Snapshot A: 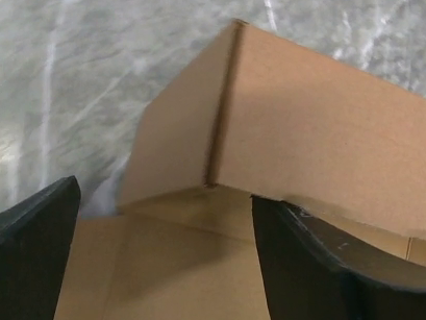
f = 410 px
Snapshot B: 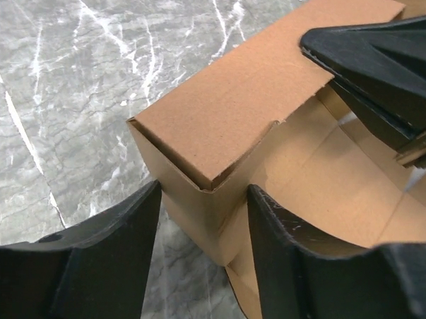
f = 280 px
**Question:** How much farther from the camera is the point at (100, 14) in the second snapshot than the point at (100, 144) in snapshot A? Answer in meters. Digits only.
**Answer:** 0.048

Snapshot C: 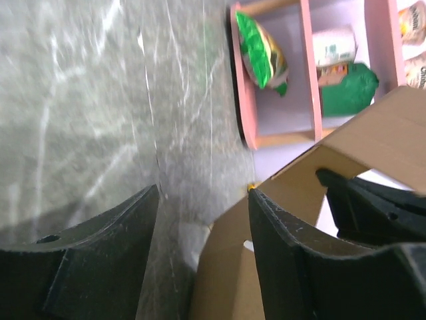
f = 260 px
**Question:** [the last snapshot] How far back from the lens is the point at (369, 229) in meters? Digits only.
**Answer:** 0.269

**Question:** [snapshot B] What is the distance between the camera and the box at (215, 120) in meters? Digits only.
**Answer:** 0.123

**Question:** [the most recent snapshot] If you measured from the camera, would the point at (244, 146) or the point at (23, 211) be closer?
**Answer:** point at (23, 211)

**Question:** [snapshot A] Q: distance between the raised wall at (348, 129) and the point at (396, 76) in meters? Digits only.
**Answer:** 0.163

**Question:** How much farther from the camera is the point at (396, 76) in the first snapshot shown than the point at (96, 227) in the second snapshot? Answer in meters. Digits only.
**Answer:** 0.179

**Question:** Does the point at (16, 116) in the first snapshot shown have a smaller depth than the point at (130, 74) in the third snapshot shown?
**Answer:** yes

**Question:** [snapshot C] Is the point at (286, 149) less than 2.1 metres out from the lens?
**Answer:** yes

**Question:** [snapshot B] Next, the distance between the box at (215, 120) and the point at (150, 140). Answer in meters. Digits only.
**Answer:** 0.030

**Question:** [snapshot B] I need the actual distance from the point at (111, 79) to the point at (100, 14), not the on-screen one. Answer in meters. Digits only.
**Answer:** 0.066

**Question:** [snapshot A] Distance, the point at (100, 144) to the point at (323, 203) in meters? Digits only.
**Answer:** 0.107

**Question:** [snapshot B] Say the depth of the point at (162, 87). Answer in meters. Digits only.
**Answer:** 0.227

